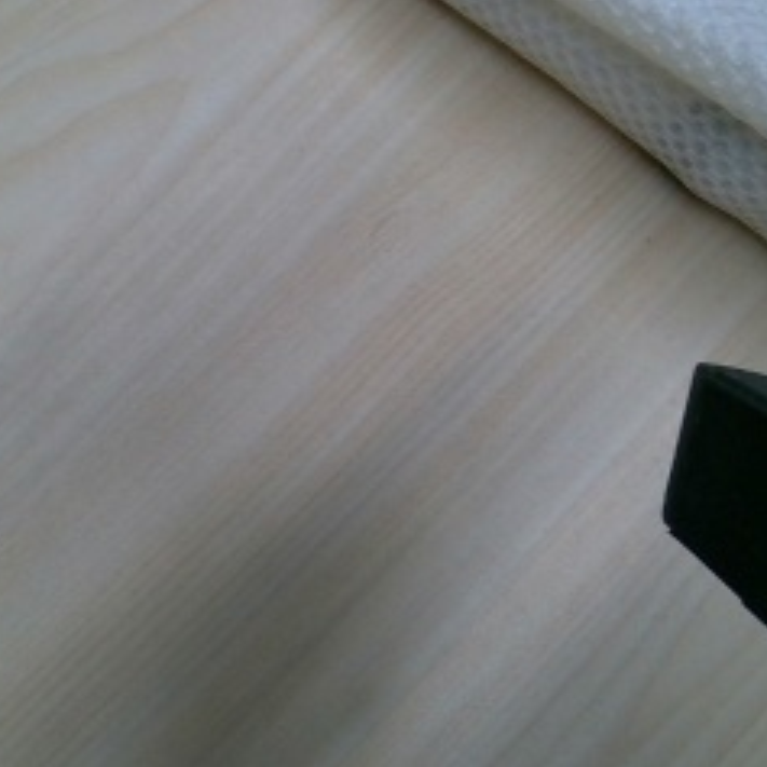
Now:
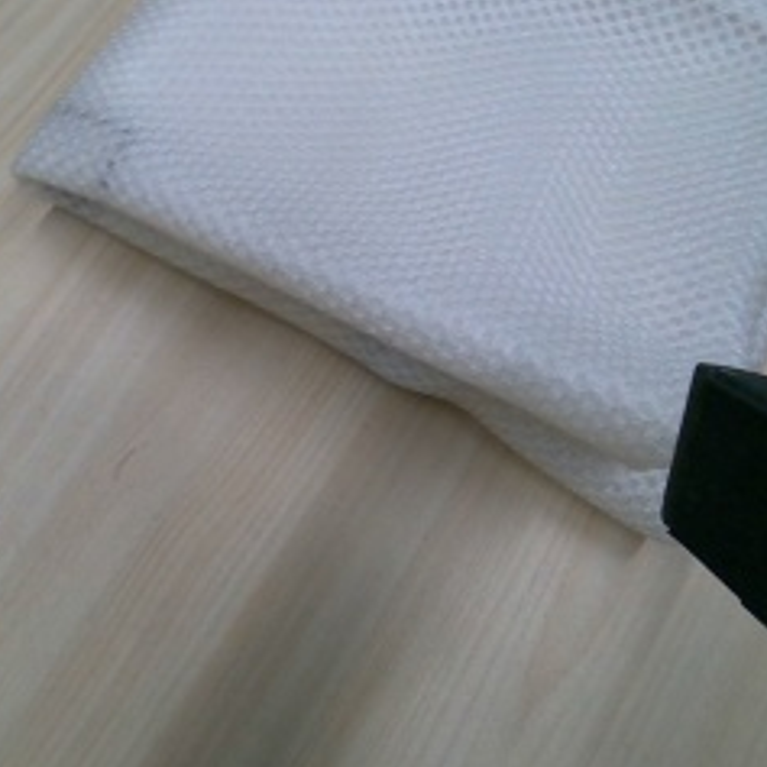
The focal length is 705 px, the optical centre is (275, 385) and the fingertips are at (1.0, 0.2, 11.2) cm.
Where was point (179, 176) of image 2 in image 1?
out of view
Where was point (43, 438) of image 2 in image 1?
[300, 179]
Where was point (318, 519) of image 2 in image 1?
[585, 326]
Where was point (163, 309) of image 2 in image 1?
[447, 71]
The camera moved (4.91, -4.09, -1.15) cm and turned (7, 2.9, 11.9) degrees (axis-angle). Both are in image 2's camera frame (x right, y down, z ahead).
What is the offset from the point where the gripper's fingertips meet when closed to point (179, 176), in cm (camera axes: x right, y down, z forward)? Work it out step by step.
In image 1: out of view, so can't triangulate
Estimated depth: about 17.8 cm
Right of the camera = (x - centre x) * depth / focal length = (179 - 275) * 17.8 / 705 = -2.4 cm
Down from the camera = (y - centre y) * depth / focal length = (176 - 385) * 17.8 / 705 = -5.3 cm
From the fingertips = (right, down, depth) - fingertips = (-2.4, -5.3, 17.8) - (1.0, 0.2, 11.2) = (-3.4, -5.5, 6.6) cm
Would the fingertips close on that exact spot? no
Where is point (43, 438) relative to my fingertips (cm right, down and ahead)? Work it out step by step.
In image 1: (300, 179)
Lens distortion: small
Without the rotation = (300, 179) rotated by (-7, -2.9, -11.9) degrees = (231, 272)
Shift in x = 231 - 43 = 188 px
Pixels from centre = 231 - 275 = -44 px
Depth = (focal length * move right - pixels from centre * move ahead) / shift = (705 * 4.91 - (-44) * (-1.15)) / 188 = (3461.55 - 50.6) / 188 = 3410.95 / 188 = 18.1 cm
Right of the camera = (x - centre x) * depth / focal length = (43 - 275) * 18.1 / 705 = -6.0 cm
Down from the camera = (y - centre y) * depth / focal length = (438 - 385) * 18.1 / 705 = 1.4 cm
From the fingertips = (right, down, depth) - fingertips = (-6.0, 1.4, 18.1) - (1.0, 0.2, 11.2) = (-7.0, 1.2, 6.9) cm
Would the fingertips close on that exact spot? no
